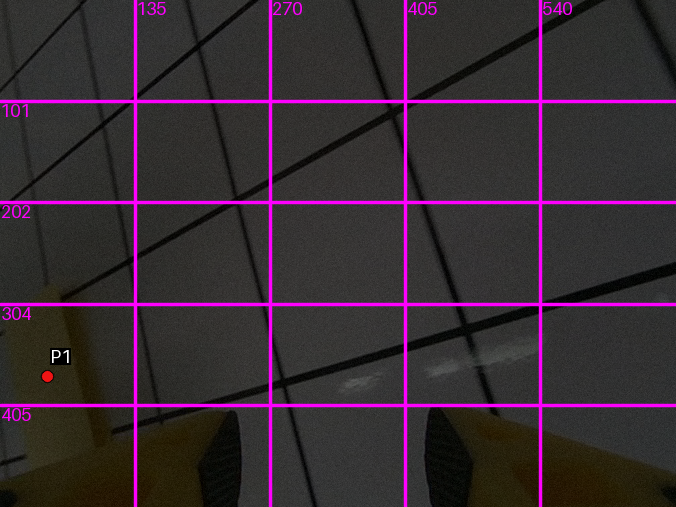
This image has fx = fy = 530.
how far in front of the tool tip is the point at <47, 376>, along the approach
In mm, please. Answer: Still 233 mm.
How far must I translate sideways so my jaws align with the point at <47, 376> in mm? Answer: Estimate: 205 mm left.
